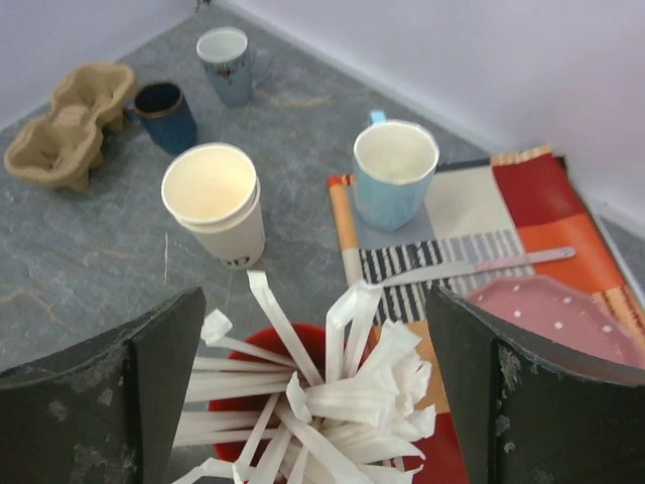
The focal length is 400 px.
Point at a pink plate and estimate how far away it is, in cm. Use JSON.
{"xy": [549, 318], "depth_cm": 40.5}
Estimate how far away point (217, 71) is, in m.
0.528
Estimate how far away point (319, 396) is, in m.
0.266
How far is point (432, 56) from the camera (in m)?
0.536
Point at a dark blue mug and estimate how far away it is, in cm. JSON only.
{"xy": [166, 113], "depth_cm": 48.2}
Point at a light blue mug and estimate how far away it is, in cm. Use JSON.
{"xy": [395, 171], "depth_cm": 45.6}
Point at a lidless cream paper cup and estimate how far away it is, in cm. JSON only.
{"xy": [214, 207], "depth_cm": 43.0}
